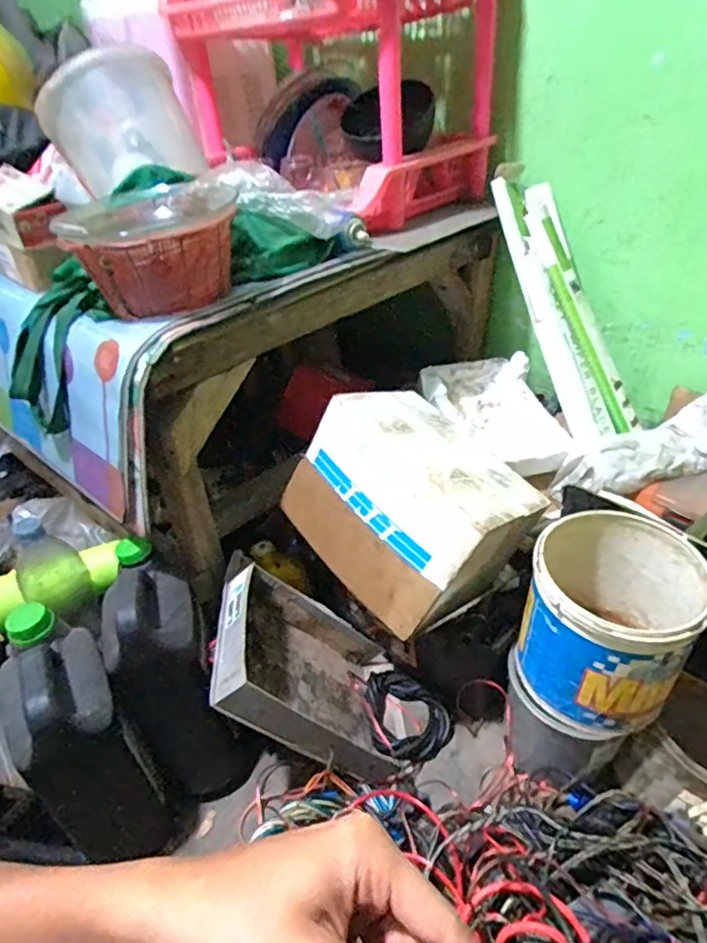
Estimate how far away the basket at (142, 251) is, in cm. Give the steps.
Edge pixels: (49, 228), (230, 228)
Physical span: about 21.6 cm
Apparent span = 230 - 49 = 181 px
Focal length: about 570 px
Distance = focal length * physical span / apparent span = 570 * 21.6 / 181 = 68.0 cm
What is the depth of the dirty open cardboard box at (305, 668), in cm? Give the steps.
Edge pixels: (214, 646), (402, 767)
Physical span: about 32.4 cm
Apparent span = sqrt((402 - 214)^2 + (767 - 646)^2) = 224 px
Distance = focal length * physical span / apparent span = 570 * 32.4 / 224 = 82.4 cm
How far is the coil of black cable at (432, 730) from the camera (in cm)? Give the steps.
Edge pixels: (399, 669), (399, 761)
Physical span: about 14.1 cm
Apparent span = 761 - 669 = 92 px
Distance = focal length * physical span / apparent span = 570 * 14.1 / 92 = 87.4 cm
